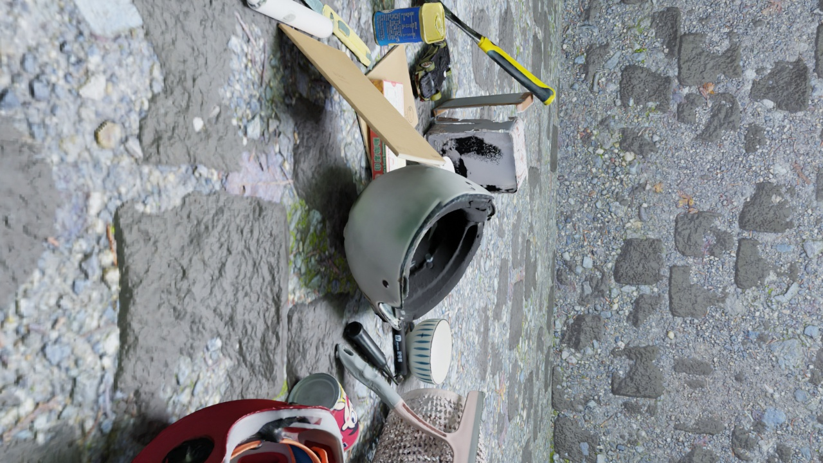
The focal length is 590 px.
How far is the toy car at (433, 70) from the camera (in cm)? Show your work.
Edges: (438, 42), (425, 101)
True span parallel to the image plane ≈ 11.0 cm
Span in the image = √((438 − 425)² + (101 − 42)²) = 60 px
Distance from the camera = focal length × true span / span in the image = 590 × 11.0 / 60 = 108.2 cm
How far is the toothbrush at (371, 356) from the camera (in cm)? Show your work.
Edges: (346, 324), (399, 382)
True span parallel to the image plane ≈ 12.1 cm
Span in the image = √((399 − 346)² + (382 − 324)²) = 79 px
Distance from the camera = focal length × true span / span in the image = 590 × 12.1 / 79 = 90.4 cm
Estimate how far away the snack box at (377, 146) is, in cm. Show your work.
Edges: (382, 79), (385, 173)
True span parallel to the image plane ≈ 14.4 cm
Span in the image = √((385 − 382)² + (173 − 79)²) = 94 px
Distance from the camera = focal length × true span / span in the image = 590 × 14.4 / 94 = 90.4 cm
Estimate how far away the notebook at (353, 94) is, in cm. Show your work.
Edges: (279, 25), (444, 163)
True span parallel to the image plane ≈ 25.8 cm
Span in the image = √((444 − 279)² + (163 − 25)²) = 215 px
Distance from the camera = focal length × true span / span in the image = 590 × 25.8 / 215 = 70.8 cm
